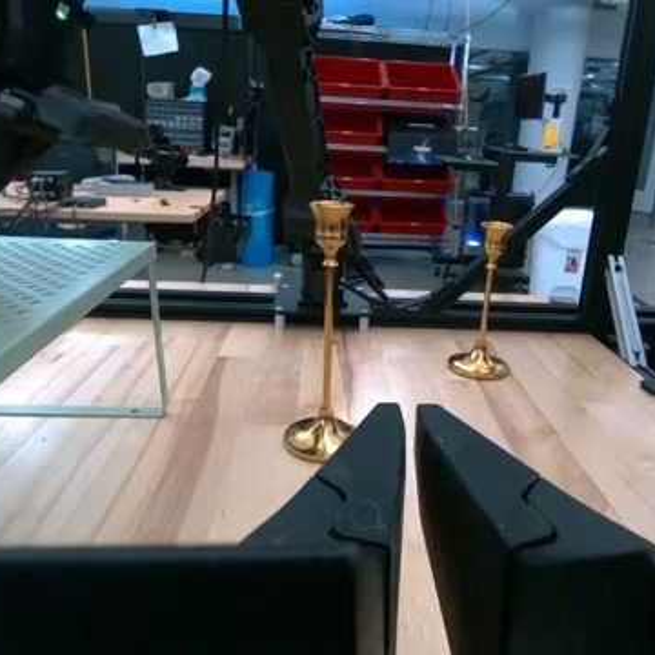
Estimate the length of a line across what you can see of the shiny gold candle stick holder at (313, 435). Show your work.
True span ≈ 20.1 cm
Edge pixels: (315, 461), (343, 202)
Apparent span = sqrt((343 - 315)^2 + (461 - 202)^2) = 261 px
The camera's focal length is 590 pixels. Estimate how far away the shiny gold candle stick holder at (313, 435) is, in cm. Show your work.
Depth = focal length * true span / apparent span = 590 * 20.1 / 261 = 45.4 cm
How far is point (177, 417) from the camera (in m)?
0.510
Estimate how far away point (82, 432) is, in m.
0.479
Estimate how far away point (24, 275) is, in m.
0.351
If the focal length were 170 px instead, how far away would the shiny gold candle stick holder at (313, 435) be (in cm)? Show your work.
Depth = focal length * true span / apparent span = 170 * 20.1 / 261 = 13.1 cm
